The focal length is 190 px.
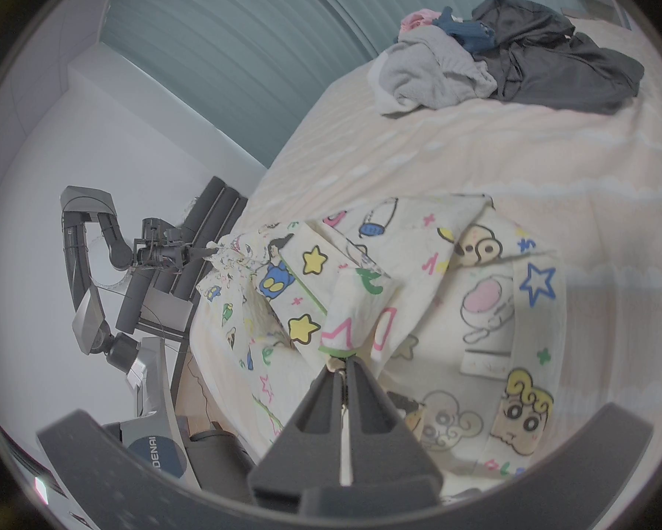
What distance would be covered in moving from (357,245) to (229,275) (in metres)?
0.301

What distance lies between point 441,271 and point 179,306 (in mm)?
2233

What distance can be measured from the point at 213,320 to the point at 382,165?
14.97 inches

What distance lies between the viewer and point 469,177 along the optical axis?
0.138 metres

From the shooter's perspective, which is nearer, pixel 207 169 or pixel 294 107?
pixel 294 107

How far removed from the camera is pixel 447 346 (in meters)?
0.103

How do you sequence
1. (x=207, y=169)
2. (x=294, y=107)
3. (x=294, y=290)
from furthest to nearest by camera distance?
1. (x=207, y=169)
2. (x=294, y=107)
3. (x=294, y=290)

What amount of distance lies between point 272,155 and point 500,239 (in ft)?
7.547

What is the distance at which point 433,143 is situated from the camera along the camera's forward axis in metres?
0.179

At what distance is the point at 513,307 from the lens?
0.291ft

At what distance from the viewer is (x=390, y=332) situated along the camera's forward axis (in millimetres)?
97

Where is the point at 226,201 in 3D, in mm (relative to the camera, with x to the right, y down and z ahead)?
(-1047, -627, 1725)

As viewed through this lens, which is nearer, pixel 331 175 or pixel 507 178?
pixel 507 178

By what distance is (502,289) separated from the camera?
0.098 m

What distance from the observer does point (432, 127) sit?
195mm

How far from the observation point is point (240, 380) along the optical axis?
20.8cm

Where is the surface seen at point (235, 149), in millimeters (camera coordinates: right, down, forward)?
(-1036, -1221, 1728)

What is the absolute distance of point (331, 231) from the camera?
151 mm

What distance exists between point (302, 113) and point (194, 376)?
97.05 inches

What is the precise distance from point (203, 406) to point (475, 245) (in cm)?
178.7

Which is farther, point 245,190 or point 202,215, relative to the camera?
point 245,190

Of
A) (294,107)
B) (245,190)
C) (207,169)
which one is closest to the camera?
(294,107)

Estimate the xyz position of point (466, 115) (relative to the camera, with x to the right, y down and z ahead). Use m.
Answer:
(0.172, -0.191, 0.170)
